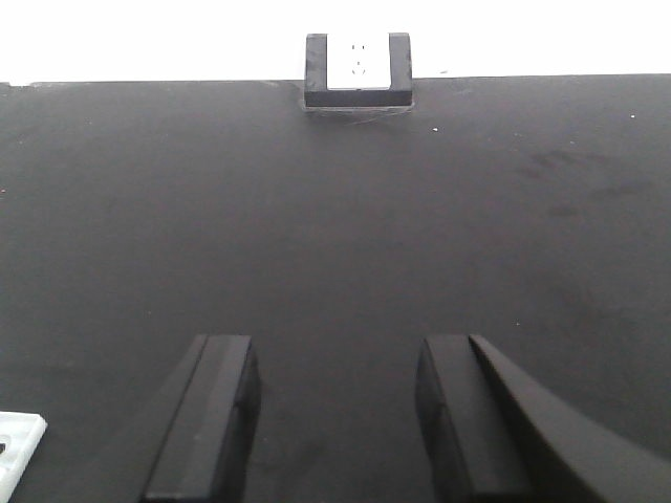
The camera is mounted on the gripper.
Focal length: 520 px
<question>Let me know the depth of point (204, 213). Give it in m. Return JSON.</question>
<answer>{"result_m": 0.544}</answer>
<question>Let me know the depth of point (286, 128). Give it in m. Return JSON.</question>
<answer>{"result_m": 0.677}</answer>
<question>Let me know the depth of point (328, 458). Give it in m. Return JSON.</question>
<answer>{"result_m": 0.342}</answer>
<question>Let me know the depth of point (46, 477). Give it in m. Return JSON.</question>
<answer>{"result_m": 0.336}</answer>
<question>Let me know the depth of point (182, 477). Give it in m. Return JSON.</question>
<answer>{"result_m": 0.074}</answer>
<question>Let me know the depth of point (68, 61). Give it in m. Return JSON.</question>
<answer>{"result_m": 0.770}</answer>
